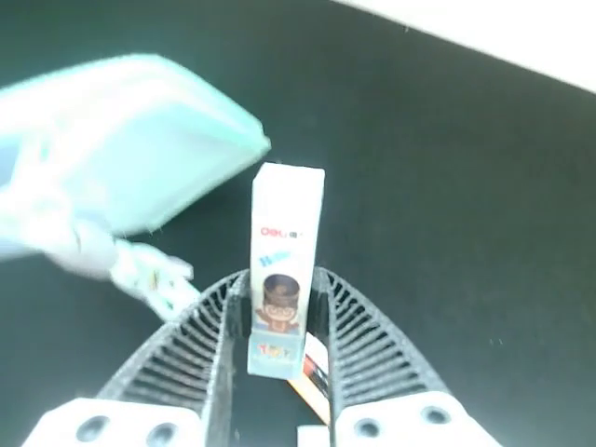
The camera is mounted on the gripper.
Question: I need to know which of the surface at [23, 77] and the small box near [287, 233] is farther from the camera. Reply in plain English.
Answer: The surface at [23, 77] is the more distant one.

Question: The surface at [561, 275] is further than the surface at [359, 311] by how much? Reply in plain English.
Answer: Estimated 21.1 centimeters.

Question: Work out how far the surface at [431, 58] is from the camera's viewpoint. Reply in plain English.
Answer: Looks like 42.9 centimeters.

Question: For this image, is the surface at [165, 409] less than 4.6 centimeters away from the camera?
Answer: No

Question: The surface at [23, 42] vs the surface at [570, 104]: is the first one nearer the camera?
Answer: No

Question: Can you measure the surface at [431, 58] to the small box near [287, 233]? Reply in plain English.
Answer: 38.1 centimeters or so.

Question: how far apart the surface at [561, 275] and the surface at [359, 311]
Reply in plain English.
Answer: About 28.2 centimeters, straight-line.

